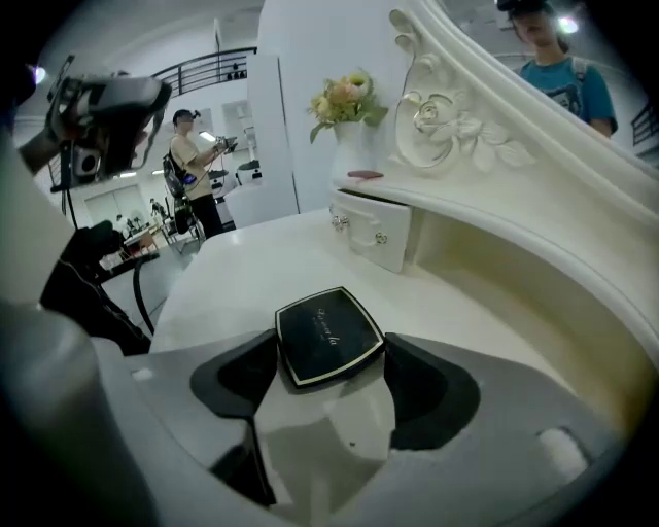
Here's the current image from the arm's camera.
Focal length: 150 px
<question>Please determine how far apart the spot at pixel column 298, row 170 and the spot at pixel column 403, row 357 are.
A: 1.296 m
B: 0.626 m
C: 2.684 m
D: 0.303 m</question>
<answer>A</answer>
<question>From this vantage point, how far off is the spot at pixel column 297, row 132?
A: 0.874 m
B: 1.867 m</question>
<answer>A</answer>
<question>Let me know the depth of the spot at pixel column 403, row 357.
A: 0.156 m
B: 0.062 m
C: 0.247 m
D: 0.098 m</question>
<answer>B</answer>
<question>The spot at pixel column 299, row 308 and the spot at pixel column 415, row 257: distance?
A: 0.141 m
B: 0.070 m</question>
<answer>A</answer>
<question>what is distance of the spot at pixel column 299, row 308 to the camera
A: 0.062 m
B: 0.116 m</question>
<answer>B</answer>
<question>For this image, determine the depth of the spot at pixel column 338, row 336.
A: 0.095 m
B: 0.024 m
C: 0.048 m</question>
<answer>A</answer>
